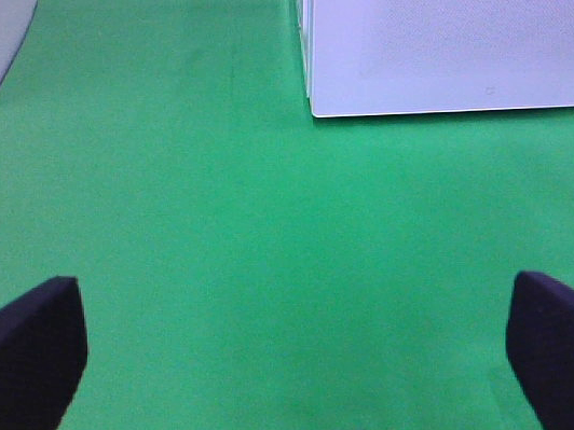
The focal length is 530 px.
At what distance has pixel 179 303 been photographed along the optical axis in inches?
16.41

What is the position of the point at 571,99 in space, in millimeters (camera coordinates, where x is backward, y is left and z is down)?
(-526, -285, -116)

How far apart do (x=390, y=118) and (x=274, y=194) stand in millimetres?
155

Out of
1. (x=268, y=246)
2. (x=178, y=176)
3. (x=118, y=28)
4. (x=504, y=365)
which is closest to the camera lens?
(x=504, y=365)

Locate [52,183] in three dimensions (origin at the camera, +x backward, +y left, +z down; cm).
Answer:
(-50.7, 22.0, -3.0)

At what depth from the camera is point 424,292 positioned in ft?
1.347

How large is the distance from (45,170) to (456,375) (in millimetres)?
407

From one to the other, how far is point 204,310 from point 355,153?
21.0cm

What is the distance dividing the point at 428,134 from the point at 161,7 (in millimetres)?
418

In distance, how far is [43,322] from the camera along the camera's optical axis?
0.343 feet

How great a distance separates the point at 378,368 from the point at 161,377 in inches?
5.87

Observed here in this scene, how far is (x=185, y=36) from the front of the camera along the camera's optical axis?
66.2 centimetres

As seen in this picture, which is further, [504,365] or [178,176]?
[178,176]

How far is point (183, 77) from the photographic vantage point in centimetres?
60.7

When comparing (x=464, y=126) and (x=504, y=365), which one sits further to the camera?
(x=464, y=126)

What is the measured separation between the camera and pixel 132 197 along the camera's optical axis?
19.32 inches

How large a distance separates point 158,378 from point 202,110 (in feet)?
0.957

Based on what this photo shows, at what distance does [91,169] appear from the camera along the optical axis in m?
0.518

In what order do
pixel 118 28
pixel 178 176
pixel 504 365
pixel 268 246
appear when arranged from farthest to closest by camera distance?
pixel 118 28 > pixel 178 176 > pixel 268 246 > pixel 504 365

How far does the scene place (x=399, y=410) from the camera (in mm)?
356

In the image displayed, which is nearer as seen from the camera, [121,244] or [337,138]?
[121,244]

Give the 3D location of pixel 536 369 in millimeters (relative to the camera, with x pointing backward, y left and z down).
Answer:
(-112, -51, 31)

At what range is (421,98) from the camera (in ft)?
1.689
